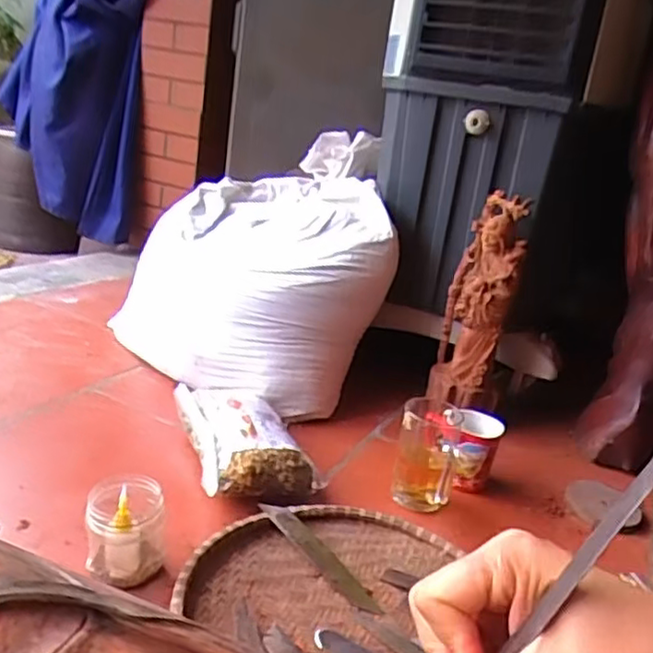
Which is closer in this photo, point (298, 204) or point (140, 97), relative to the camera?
point (298, 204)

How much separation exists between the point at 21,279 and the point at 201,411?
804 mm

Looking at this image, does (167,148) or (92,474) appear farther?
(167,148)

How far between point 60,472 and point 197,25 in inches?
53.05

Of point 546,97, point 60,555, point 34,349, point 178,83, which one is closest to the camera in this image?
point 60,555

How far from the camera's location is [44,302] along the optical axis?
1.371 m

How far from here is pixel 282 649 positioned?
0.606m

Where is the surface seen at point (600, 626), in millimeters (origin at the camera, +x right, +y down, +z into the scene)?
(100, 109, 242)

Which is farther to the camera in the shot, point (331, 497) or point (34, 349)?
point (34, 349)

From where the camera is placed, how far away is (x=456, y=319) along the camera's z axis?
3.527 ft

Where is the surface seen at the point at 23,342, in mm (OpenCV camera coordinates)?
(-527, 28, 1157)

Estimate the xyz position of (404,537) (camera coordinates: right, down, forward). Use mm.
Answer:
(91, 245, 772)

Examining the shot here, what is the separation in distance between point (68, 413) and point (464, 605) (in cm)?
83.8

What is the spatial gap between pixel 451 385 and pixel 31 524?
0.639 metres

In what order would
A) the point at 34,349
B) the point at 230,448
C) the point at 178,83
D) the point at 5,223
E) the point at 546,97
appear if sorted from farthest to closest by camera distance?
the point at 5,223
the point at 178,83
the point at 34,349
the point at 546,97
the point at 230,448

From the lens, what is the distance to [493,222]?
981 millimetres

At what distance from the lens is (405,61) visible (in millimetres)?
1109

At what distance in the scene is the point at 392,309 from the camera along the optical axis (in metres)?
1.188

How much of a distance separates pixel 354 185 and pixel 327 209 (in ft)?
0.218

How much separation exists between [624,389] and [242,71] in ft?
3.998

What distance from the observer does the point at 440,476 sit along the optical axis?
82.8 centimetres

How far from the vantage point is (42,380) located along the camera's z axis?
1.051 meters

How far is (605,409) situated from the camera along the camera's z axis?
3.367 ft
